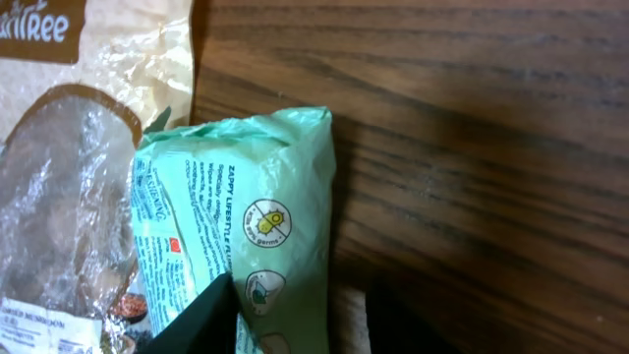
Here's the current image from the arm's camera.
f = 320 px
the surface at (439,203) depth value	9.0 cm
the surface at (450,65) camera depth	8.6 cm
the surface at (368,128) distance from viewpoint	9.8 cm
